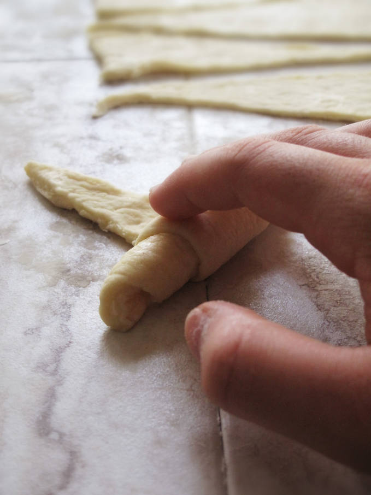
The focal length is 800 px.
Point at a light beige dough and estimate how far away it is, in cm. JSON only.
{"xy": [148, 239], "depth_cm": 27.3}
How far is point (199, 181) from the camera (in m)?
0.262
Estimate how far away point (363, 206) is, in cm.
23.0
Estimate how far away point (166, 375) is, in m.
0.253
